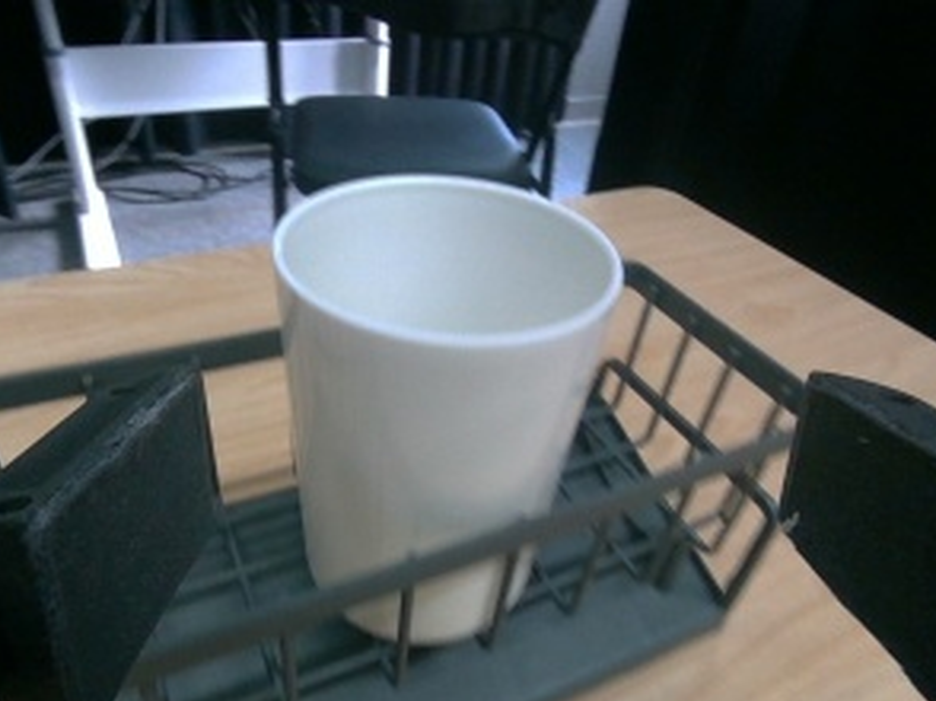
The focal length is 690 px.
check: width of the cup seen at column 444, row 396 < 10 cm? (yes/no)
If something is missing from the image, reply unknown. Yes
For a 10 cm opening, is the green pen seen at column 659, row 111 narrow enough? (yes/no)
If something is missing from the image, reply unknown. unknown
